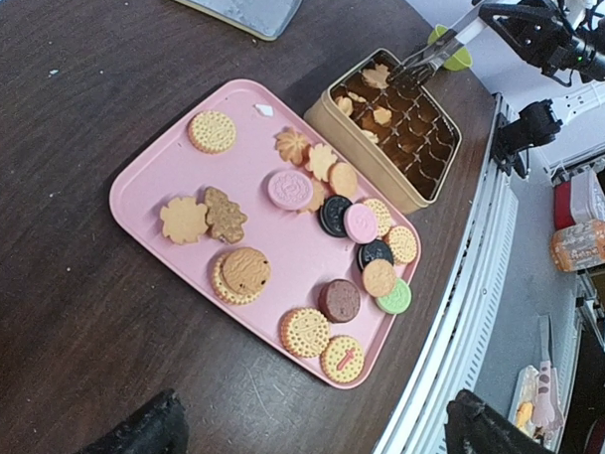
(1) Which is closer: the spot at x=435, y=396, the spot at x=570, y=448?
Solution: The spot at x=435, y=396
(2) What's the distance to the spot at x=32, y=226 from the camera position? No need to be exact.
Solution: ~22 cm
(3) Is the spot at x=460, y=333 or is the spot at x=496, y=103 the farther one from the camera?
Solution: The spot at x=496, y=103
